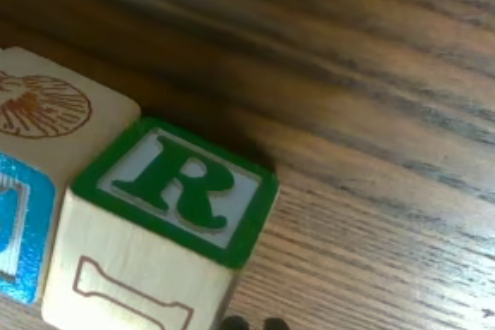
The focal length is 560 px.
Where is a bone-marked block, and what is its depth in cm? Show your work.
Position in the image: (165, 208)
Opposite edges: (65, 203), (234, 284)
Span in the image = √((234 − 65)² + (284 − 203)²) = 187 px
Actual span ≈ 2.8 cm
Depth = focal length × actual span ÷ span in the image = 560 × 2.8 ÷ 187 = 8.4 cm
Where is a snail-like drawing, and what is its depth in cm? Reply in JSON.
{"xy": [33, 107], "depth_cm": 9.5}
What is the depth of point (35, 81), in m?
0.102
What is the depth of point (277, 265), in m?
0.117
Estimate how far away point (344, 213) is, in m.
0.108
